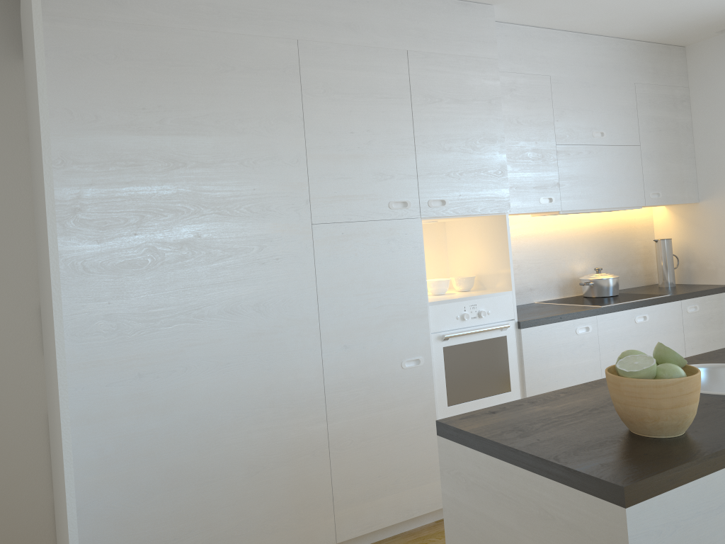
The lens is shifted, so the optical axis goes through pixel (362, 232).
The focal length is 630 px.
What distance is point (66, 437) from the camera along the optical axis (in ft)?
4.83

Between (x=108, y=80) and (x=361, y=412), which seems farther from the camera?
(x=361, y=412)

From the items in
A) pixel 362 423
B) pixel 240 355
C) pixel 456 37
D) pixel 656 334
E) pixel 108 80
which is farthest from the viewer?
pixel 656 334

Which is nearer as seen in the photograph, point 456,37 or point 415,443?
point 415,443

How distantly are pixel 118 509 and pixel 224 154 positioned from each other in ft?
4.81

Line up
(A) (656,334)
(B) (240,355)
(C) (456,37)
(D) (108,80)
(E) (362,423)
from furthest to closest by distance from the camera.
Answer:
(A) (656,334) → (C) (456,37) → (E) (362,423) → (B) (240,355) → (D) (108,80)

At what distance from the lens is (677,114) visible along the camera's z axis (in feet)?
14.9

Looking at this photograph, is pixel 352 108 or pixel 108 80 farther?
pixel 352 108

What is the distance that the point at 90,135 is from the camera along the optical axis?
2431 mm

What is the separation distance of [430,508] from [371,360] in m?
0.81

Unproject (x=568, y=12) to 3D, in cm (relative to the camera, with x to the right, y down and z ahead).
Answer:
(121, -129, 368)

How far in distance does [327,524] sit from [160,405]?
95 centimetres

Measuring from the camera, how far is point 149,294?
2501mm

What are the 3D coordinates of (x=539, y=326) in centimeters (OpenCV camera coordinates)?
(99, 53, 350)

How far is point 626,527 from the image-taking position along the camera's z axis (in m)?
1.17

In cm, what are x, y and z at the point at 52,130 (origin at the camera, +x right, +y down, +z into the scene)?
(-117, -38, 237)

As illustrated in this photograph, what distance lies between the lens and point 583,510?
1258 mm

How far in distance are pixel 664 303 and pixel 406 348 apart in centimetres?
198

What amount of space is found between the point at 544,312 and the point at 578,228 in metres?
1.02

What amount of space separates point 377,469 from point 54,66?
2216 mm

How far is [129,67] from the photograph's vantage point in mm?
2514

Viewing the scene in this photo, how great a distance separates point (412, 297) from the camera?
3105 mm

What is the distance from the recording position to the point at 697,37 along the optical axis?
4.39m
